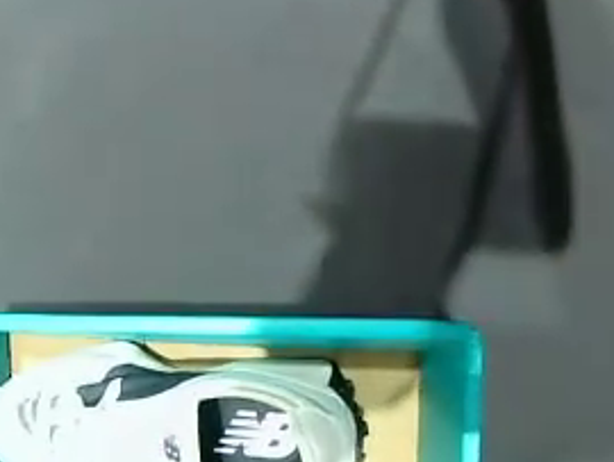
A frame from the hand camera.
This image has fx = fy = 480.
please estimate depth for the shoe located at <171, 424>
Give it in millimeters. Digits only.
250
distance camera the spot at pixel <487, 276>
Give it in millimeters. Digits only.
350
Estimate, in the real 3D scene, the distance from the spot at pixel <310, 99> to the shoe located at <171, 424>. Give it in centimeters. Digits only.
26.7
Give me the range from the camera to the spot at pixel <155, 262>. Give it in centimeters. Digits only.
37.3
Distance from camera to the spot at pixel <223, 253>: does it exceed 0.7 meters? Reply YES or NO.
NO
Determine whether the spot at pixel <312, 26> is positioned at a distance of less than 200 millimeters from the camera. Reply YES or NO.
NO
